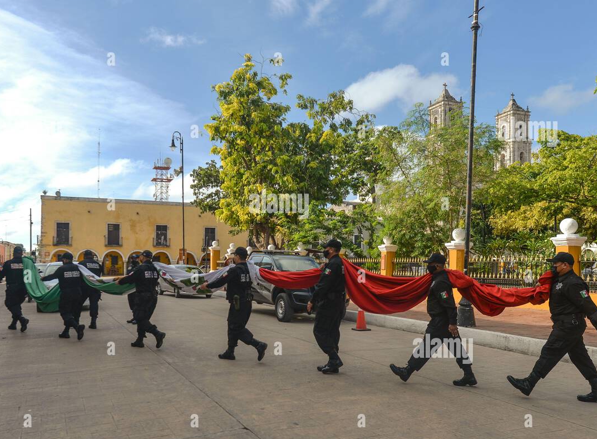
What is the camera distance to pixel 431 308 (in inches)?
260

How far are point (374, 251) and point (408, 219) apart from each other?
2.73 m

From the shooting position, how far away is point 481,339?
10258 millimetres

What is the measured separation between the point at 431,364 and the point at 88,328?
7.51 m

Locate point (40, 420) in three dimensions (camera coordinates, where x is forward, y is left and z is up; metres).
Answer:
(4.77, 2.48, -1.93)

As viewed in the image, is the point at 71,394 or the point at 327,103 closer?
the point at 71,394

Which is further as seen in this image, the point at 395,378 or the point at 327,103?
the point at 327,103

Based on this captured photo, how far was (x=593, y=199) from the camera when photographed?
2324cm

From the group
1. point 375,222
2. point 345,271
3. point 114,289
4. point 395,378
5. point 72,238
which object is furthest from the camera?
point 72,238

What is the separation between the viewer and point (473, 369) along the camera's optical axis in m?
7.83

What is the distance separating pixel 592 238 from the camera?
29.5 meters

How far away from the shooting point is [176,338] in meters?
9.89

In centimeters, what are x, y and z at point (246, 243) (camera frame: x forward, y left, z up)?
(5154, 526, -242)

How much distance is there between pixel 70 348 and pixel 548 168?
2388 cm

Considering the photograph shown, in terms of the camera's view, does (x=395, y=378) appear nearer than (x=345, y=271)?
Yes

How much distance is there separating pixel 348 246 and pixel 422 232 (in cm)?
413

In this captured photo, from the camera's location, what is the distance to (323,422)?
490 centimetres

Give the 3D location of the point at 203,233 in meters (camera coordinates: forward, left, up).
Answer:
(50.59, 9.46, -1.44)

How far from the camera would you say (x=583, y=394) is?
249 inches

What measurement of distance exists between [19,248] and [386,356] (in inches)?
314

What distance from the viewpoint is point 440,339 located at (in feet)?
21.2

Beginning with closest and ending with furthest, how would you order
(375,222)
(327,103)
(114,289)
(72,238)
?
(114,289), (375,222), (327,103), (72,238)

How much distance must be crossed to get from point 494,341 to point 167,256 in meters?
42.5
